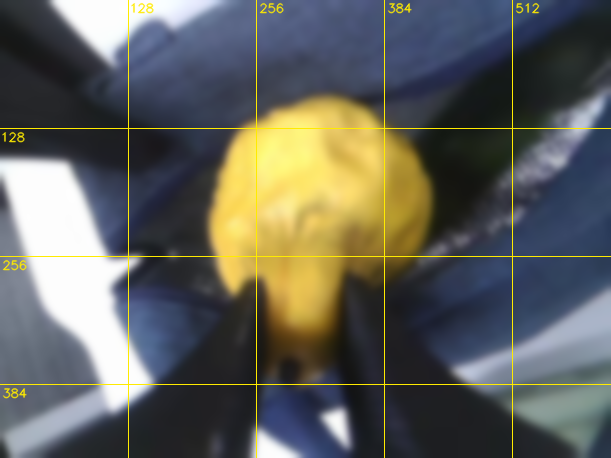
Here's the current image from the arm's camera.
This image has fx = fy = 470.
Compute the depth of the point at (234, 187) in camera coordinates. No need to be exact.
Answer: About 134mm.
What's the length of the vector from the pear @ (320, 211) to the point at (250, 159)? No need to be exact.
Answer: About 28mm.
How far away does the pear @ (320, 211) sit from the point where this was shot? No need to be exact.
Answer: About 119mm.
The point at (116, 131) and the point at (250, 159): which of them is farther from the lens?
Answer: The point at (116, 131).
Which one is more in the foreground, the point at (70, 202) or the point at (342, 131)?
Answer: The point at (342, 131).
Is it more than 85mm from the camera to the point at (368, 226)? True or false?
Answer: True.
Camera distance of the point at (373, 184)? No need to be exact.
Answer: About 126mm.
